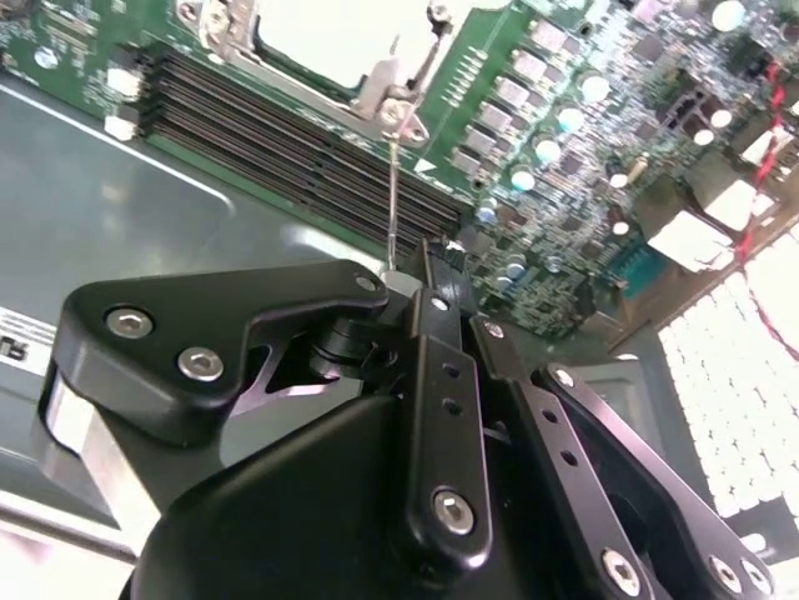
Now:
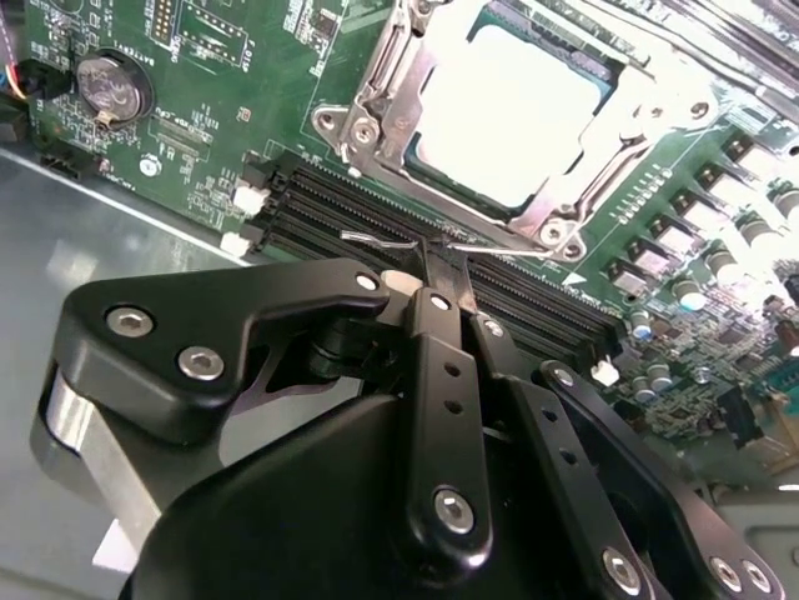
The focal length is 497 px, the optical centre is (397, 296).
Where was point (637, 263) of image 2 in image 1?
[468, 143]
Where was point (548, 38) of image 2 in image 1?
out of view
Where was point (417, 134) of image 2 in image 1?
[258, 17]
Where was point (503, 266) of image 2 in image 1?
[361, 154]
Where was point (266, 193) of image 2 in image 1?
[138, 76]
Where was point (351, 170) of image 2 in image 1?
[214, 58]
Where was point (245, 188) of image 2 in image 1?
[118, 69]
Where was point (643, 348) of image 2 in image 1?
[498, 236]
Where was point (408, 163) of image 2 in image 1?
[257, 46]
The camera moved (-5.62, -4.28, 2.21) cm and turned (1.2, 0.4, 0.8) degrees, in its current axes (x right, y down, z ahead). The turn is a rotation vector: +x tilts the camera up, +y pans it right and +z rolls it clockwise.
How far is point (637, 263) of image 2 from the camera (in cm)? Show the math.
Same point in image 1: (468, 143)
Lens distortion: small
Corrected for the turn = (468, 143) rotated by (-1.2, -0.4, -0.8) degrees = (462, 154)
Parallax in x = 462 - 637 = -175 px
Pixels from centre = 462 - 397 = 65 px
Depth = (focal length * move right - pixels from centre * move ahead) / parallax = (497 * (-5.62) - 65 * 2.21) / (-175) = (-2793.14 - 143.65) / (-175) = -2936.79 / (-175) = 16.8 cm
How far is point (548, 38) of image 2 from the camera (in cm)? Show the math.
Same point in image 1: out of view, so can't triangulate
Depth ≈ 13.0 cm
